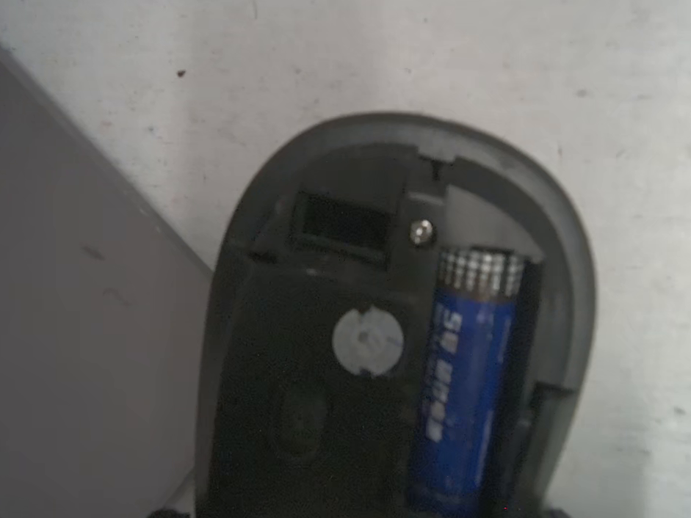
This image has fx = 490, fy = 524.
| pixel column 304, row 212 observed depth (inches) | 3.2 |
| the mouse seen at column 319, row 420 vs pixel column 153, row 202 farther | pixel column 153, row 202 |
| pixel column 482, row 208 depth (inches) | 3.0 |
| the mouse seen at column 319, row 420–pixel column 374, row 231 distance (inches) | 1.2 |
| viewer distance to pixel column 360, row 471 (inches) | 3.3 |
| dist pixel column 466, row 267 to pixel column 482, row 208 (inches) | 0.4 |
